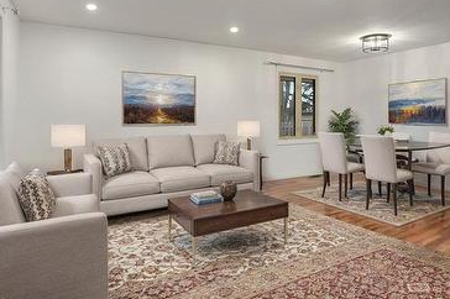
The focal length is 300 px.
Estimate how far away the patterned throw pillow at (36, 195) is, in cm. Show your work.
Endpoints: (36, 169), (36, 221)
Physical span ≈ 36.1 cm
Span in the image = 221 - 169 = 52 px
Depth = focal length × physical span / span in the image = 300 × 36.1 / 52 = 208.3 cm
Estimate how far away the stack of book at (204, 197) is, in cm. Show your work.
Endpoints: (190, 199), (221, 195)
Physical span ≈ 30.1 cm
Span in the image = √((221 - 190)² + (199 - 195)²) = 31 px
Depth = focal length × physical span / span in the image = 300 × 30.1 / 31 = 291.3 cm
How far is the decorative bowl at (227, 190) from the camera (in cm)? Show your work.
Endpoints: (228, 180), (228, 201)
Physical span ≈ 19.9 cm
Span in the image = 201 - 180 = 21 px
Depth = focal length × physical span / span in the image = 300 × 19.9 / 21 = 284.3 cm
